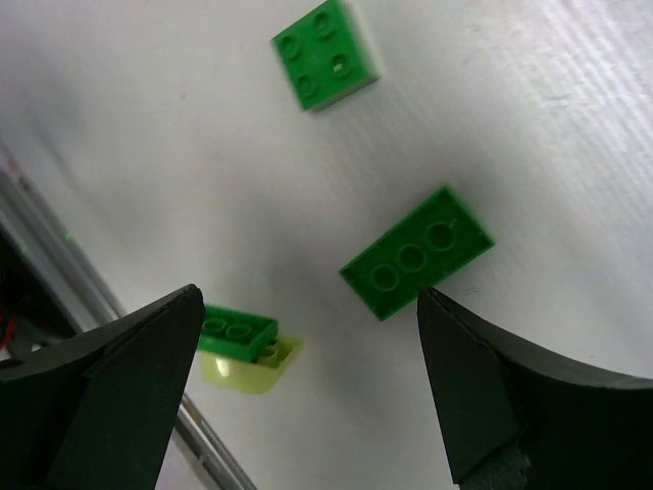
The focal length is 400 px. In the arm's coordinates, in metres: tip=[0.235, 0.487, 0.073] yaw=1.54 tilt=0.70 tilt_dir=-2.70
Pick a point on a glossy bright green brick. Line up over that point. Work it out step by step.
Glossy bright green brick: at (439, 237)
Spot straight below the gripper: (346, 263)
Offset right in the picture ≈ 0.042 m
Offset up in the picture ≈ 0.016 m
Picture right, in the arm's axes = (cos(yaw), sin(yaw)) = (cos(1.54), sin(1.54)) = (0.031, 1.000)
Picture up, in the arm's axes = (-sin(yaw), cos(yaw)) = (-1.000, 0.031)
Move = offset right × picture right + offset up × picture up = 0.042 × (0.031, 1.000) + 0.016 × (-1.000, 0.031) = (-0.015, 0.042) m
Goal = tip + move = (0.235, 0.487) + (-0.015, 0.042) = (0.220, 0.529) m
Length of the move = √((-0.015)² + 0.042²) = 0.045 m
Lined up already (within 0.02 m)? 0.045 ≥ 0.02, so no
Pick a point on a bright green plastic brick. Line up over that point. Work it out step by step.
Bright green plastic brick: at (232, 334)
Spot straight below the gripper: (346, 263)
Offset right in the picture ≈ -0.065 m
Offset up in the picture ≈ -0.048 m
Picture right, in the arm's axes = (cos(yaw), sin(yaw)) = (cos(1.54), sin(1.54)) = (0.031, 1.000)
Picture up, in the arm's axes = (-sin(yaw), cos(yaw)) = (-1.000, 0.031)
Move = offset right × picture right + offset up × picture up = -0.065 × (0.031, 1.000) + (-0.048) × (-1.000, 0.031) = (0.046, -0.066) m
Goal = tip + move = (0.235, 0.487) + (0.046, -0.066) = (0.281, 0.421) m
Length of the move = √(0.046² + (-0.066)²) = 0.080 m
Lined up already (within 0.02 m)? 0.080 ≥ 0.02, so no
